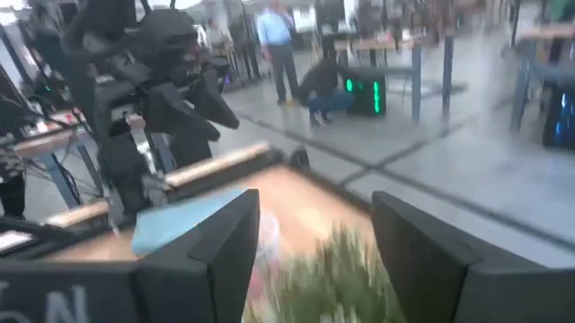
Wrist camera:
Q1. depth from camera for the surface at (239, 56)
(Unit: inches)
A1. 190.4 in.

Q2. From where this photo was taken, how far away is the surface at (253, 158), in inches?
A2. It's about 31.6 in away.

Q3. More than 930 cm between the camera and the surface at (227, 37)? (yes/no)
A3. No

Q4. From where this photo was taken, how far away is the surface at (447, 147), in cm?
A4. It's about 248.7 cm away.

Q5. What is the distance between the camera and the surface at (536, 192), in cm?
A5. 178.2 cm.

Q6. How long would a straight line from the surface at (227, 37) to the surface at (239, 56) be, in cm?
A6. I get 34.1 cm.

